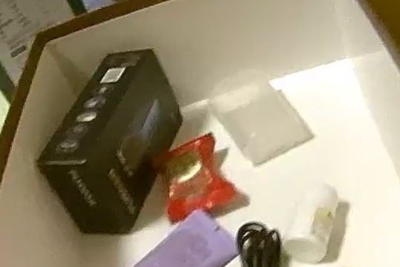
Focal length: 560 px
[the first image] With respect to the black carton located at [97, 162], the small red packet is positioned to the right in the frame.
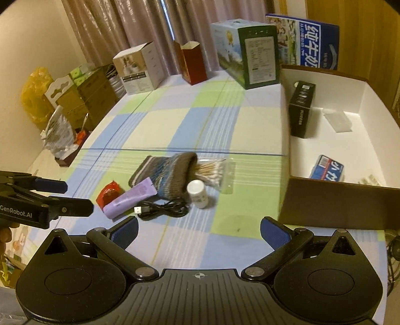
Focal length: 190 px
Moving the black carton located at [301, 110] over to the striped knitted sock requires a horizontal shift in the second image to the left.
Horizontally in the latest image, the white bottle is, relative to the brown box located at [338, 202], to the left.
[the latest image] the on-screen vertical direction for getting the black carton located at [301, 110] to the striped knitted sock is down
